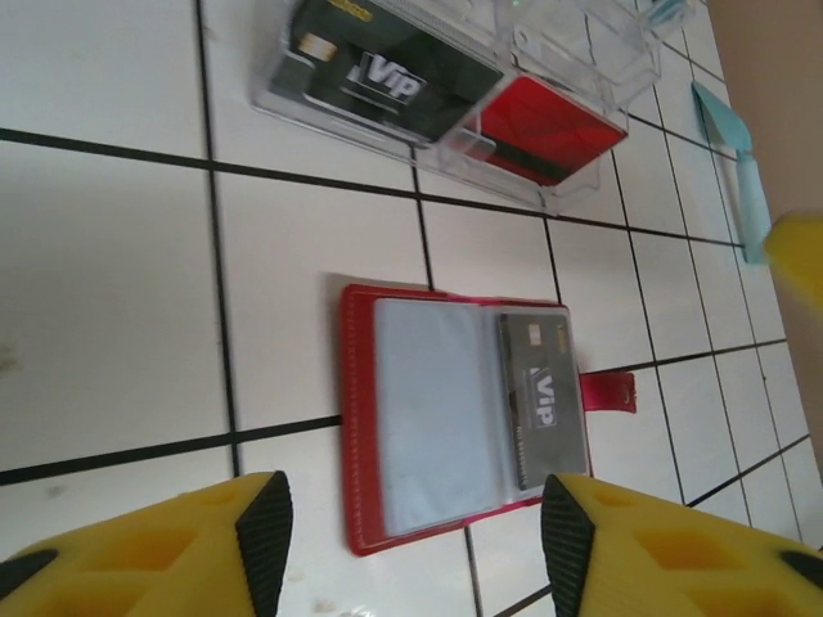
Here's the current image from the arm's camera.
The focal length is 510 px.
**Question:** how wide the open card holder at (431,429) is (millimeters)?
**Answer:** About 103 mm

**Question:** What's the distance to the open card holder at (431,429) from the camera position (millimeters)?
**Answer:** About 217 mm

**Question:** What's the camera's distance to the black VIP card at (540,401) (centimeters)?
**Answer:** About 26.1 cm

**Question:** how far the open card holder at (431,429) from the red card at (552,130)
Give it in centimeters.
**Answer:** About 16.6 cm

